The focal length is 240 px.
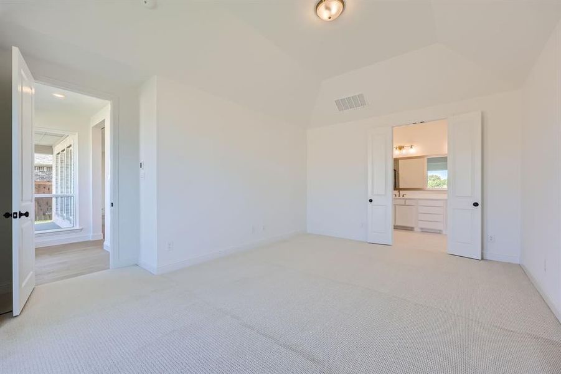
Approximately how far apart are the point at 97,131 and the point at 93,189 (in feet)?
4.20

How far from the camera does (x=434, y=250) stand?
170 inches

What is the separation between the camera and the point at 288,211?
5348mm

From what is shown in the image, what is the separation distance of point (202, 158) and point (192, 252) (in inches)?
55.0

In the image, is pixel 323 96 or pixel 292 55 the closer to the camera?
pixel 292 55

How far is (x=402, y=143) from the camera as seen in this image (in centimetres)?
683

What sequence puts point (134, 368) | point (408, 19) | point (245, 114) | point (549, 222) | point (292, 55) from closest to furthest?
point (134, 368) < point (549, 222) < point (408, 19) < point (292, 55) < point (245, 114)

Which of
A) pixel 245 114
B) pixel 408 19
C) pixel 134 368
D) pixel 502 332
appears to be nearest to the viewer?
pixel 134 368

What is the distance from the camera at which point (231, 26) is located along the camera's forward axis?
2.89m

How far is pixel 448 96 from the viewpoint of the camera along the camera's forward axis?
3.95m

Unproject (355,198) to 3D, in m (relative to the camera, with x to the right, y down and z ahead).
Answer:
(1.59, 0.25, 5.11)

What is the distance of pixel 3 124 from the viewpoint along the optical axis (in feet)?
8.40

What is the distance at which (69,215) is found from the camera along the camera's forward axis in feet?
17.2

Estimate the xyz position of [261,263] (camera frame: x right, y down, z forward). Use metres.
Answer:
(-0.29, 1.14, 3.54)

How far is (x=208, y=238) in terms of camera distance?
372 cm

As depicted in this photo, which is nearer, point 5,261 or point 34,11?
point 34,11

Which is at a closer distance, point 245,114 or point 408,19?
point 408,19

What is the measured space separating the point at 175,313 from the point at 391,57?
14.1 feet

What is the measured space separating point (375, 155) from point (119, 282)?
4.61 metres

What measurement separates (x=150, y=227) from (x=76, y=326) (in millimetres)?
1436

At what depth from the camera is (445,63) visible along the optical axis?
11.3ft

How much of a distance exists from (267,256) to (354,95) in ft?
10.8

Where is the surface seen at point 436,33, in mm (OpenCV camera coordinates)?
(1970, -1935, 3021)
